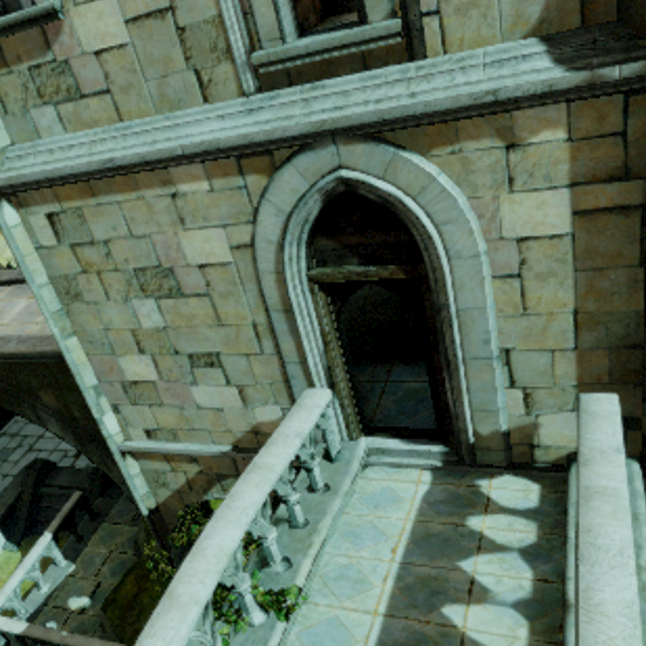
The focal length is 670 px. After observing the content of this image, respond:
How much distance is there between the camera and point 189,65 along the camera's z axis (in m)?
6.99

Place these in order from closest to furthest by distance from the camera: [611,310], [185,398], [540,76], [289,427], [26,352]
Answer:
[540,76] → [611,310] → [289,427] → [185,398] → [26,352]

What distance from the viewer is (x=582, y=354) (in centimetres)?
737

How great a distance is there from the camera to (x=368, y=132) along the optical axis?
665cm

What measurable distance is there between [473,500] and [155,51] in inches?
245

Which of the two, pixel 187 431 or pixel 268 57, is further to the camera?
pixel 187 431

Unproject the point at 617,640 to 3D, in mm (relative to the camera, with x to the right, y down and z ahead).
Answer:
(1838, 2019, 4437)

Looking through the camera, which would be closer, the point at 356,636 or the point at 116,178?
the point at 356,636

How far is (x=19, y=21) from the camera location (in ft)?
23.1

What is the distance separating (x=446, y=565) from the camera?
715 cm

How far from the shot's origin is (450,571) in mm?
7063

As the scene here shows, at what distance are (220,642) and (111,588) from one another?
9.72m

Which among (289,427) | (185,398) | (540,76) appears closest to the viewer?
(540,76)

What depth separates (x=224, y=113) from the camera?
704 cm

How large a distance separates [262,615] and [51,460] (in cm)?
1385

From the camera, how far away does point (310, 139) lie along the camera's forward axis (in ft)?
22.4

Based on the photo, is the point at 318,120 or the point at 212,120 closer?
the point at 318,120

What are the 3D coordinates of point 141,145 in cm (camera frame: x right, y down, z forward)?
(-208, -200, 741)

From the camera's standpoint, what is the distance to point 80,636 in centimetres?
1206

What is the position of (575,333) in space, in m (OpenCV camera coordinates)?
(2.57, 0.12, 7.26)

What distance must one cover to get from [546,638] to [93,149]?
694 cm

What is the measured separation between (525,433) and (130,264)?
5266 millimetres

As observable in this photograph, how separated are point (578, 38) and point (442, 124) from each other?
126 cm
